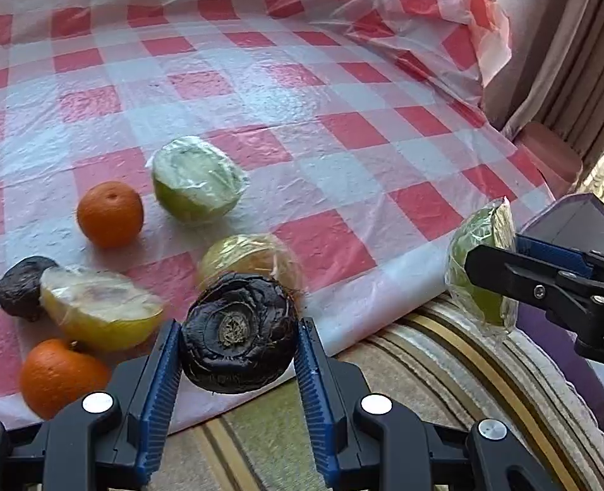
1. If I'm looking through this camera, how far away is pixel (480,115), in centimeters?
Around 46 centimeters.
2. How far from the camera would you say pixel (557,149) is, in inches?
Around 45 inches.
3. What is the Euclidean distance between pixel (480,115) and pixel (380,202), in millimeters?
Around 275 millimeters.
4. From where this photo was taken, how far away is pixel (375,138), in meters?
Around 0.37 meters.
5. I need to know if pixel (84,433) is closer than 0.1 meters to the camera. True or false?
True.
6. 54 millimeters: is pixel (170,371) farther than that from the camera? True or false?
True.
